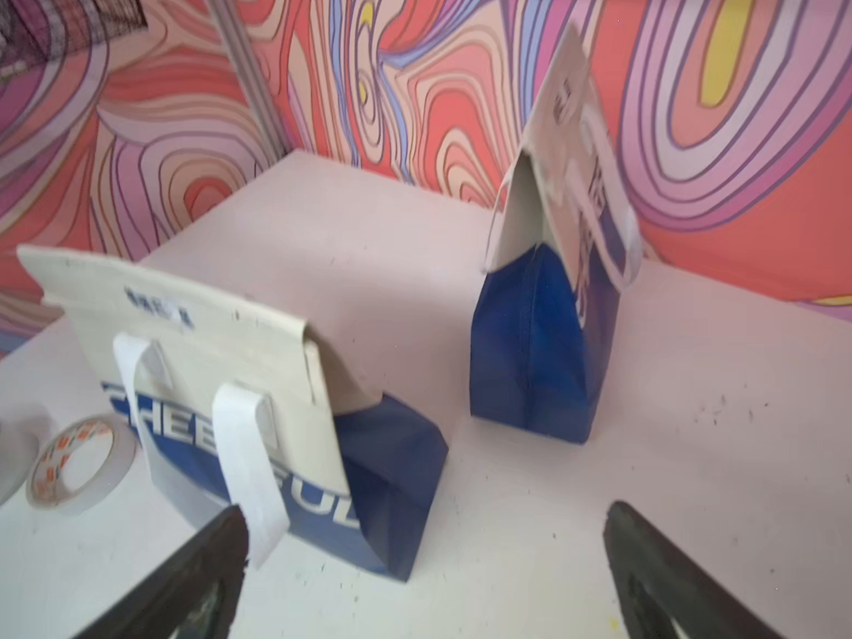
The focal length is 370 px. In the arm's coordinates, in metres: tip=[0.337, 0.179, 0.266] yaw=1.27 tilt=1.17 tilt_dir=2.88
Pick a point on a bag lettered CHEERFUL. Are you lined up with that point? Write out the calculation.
Bag lettered CHEERFUL: pixel (239, 383)
Spot straight below the gripper: (456, 609)
Offset right in the image ≈ -0.094 m
Offset up in the image ≈ 0.065 m
Image right, in the arm's axes = (cos(yaw), sin(yaw)) = (cos(1.27), sin(1.27)) = (0.296, 0.955)
Image up, in the arm's axes = (-sin(yaw), cos(yaw)) = (-0.955, 0.296)
Move = offset right × image right + offset up × image up = -0.094 × (0.296, 0.955) + 0.065 × (-0.955, 0.296) = (-0.090, -0.071) m
New position = tip + move = (0.337, 0.179) + (-0.090, -0.071) = (0.247, 0.108) m
Length of the move = √((-0.090)² + (-0.071)²) = 0.115 m
Lined up (within 0.02 m)? 0.115 ≥ 0.02, so no
